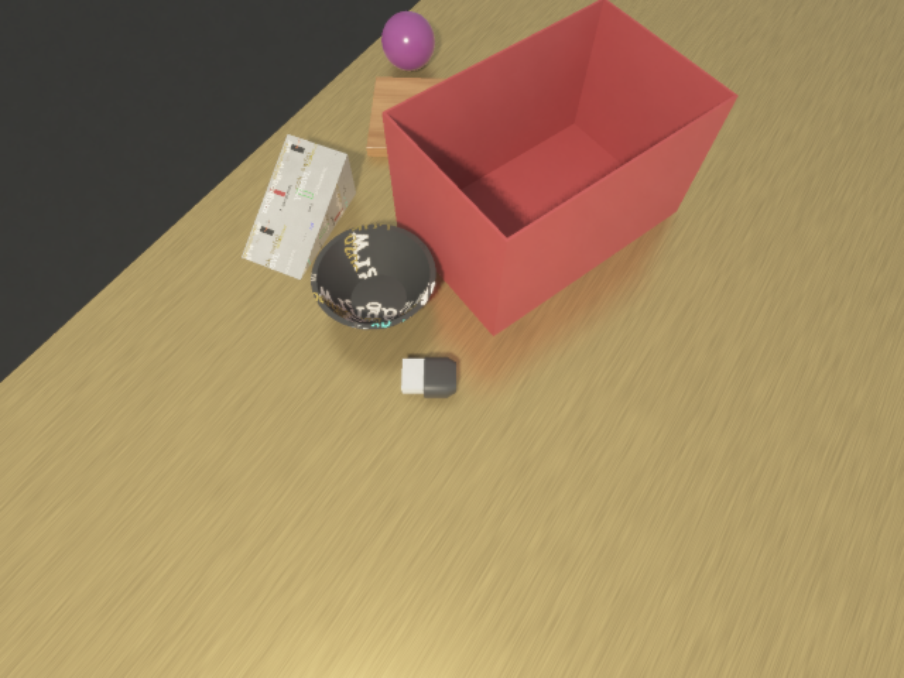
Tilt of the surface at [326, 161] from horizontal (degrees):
26 degrees
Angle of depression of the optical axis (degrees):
63 degrees
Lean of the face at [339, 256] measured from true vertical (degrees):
28 degrees
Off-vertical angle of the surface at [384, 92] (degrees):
90 degrees
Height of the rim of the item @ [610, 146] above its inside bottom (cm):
11 cm
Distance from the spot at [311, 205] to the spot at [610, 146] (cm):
25 cm
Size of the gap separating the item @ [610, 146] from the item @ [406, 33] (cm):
13 cm
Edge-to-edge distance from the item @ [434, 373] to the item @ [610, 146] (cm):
4 cm
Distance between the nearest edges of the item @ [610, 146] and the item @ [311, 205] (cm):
5 cm
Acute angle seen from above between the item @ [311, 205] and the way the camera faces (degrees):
23 degrees
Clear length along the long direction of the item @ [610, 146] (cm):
19 cm
